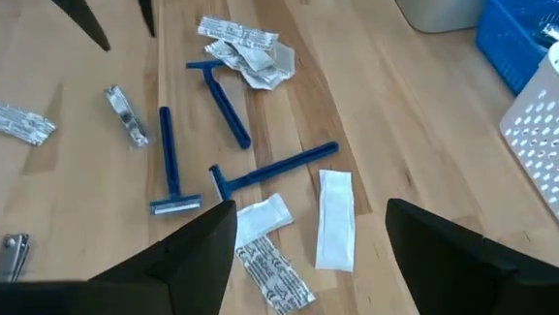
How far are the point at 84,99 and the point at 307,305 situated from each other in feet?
0.98

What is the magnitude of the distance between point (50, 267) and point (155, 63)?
22.2cm

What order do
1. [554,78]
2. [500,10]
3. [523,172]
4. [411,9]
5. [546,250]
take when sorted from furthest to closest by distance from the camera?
[411,9] → [500,10] → [523,172] → [546,250] → [554,78]

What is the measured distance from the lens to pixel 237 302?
0.748 ft

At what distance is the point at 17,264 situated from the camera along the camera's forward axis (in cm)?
24.2

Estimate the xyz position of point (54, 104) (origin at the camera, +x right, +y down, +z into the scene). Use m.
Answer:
(-0.234, -0.056, 0.329)

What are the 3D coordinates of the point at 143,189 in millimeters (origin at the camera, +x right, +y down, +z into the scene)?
(-118, 28, 277)

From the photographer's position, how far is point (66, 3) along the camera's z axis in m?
0.22

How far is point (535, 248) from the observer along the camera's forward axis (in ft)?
0.77

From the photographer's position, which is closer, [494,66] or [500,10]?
[500,10]

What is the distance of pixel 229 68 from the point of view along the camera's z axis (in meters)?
0.34

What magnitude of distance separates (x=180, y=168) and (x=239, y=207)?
0.223ft

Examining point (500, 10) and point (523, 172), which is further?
point (500, 10)

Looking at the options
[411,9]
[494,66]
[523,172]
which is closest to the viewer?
[523,172]

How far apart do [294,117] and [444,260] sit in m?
0.24

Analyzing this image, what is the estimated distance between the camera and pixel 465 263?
0.216ft

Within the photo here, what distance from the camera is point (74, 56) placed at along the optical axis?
1.191 feet

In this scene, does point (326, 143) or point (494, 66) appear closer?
point (326, 143)

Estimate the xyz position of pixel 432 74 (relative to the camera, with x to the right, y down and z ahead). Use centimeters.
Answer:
(16.3, -8.9, 32.8)

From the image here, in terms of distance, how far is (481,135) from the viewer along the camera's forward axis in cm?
28.8

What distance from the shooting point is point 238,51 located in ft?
1.12

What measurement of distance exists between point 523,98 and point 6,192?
0.45 m

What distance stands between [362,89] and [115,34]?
30.0 centimetres
